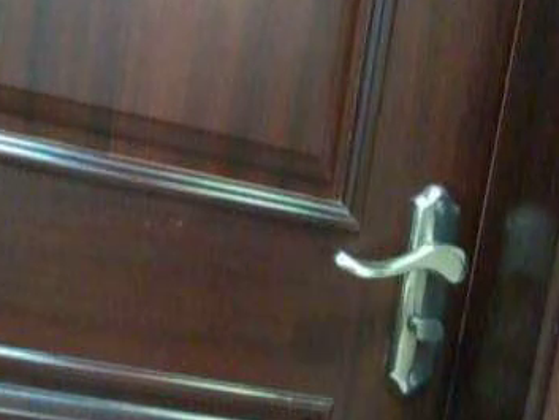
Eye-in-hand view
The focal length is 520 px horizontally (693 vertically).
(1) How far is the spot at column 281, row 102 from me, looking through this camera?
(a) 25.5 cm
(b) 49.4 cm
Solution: (b)
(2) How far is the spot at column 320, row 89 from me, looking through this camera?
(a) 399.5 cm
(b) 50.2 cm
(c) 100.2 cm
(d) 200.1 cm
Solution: (b)
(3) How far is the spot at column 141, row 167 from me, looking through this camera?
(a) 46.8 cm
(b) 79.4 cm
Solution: (a)
